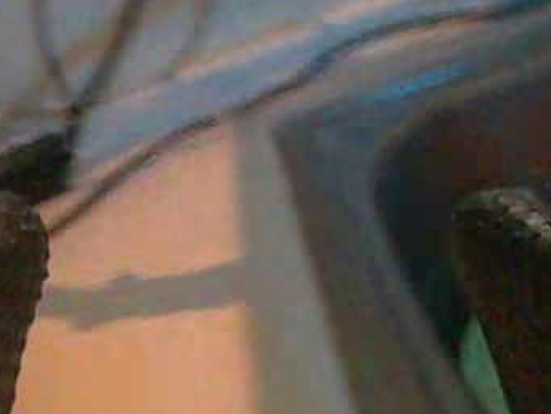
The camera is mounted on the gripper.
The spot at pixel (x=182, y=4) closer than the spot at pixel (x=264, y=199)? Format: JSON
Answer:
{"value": false}
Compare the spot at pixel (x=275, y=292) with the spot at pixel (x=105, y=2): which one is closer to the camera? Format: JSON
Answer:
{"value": "spot at pixel (x=275, y=292)"}
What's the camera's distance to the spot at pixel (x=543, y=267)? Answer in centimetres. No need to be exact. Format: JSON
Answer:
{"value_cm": 8}
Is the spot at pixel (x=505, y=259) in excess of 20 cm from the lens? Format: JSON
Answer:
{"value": false}
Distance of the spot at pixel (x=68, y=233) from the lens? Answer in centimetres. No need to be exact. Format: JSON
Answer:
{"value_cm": 39}
